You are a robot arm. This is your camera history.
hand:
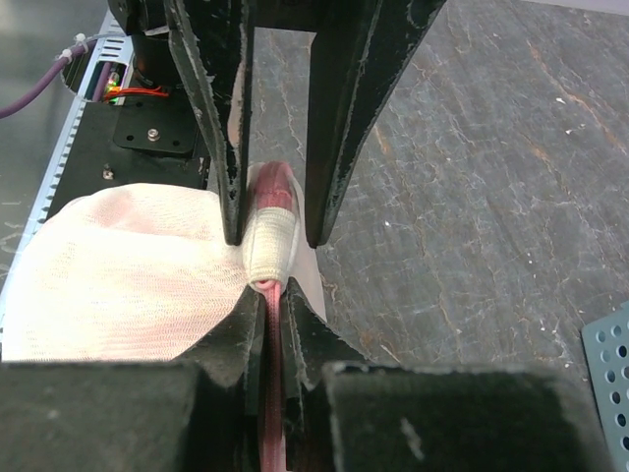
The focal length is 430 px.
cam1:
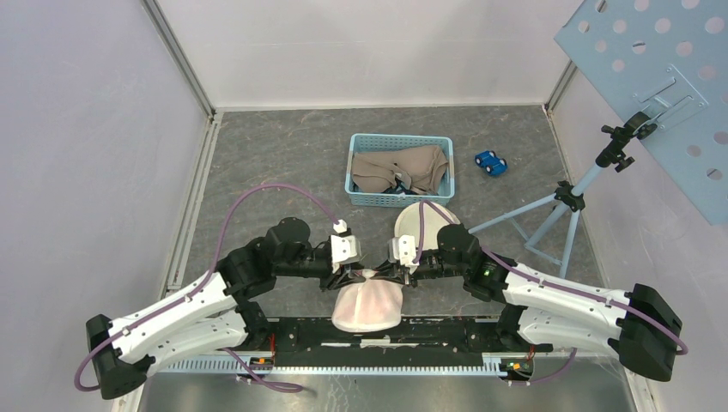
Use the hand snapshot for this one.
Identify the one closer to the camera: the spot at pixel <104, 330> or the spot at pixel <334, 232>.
spot at pixel <104, 330>
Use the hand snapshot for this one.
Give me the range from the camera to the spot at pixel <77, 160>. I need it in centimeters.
34.5
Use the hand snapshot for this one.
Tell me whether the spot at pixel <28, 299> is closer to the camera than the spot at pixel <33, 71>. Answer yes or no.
yes
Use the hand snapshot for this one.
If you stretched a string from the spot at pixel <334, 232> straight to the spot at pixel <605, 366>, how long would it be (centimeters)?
22.6
